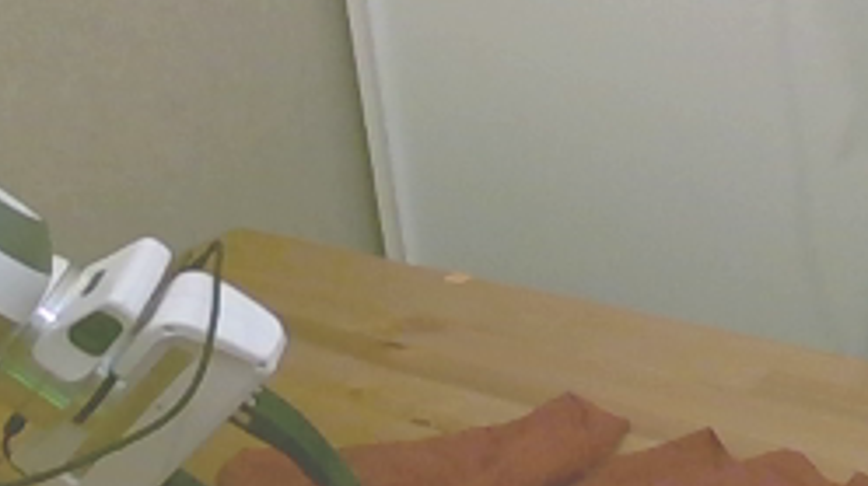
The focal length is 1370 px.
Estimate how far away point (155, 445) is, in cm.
81.9
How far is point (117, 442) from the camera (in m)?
0.823
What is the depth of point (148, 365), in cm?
79.3
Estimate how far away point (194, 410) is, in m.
0.800
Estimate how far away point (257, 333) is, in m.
0.781
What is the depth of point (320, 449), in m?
0.821
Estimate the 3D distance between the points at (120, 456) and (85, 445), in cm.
2.3
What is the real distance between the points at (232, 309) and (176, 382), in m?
0.056
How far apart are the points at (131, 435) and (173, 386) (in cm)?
5.2
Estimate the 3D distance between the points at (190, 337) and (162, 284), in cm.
3.9
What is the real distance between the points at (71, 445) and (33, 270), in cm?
18.1
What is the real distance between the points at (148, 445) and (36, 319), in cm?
10.9
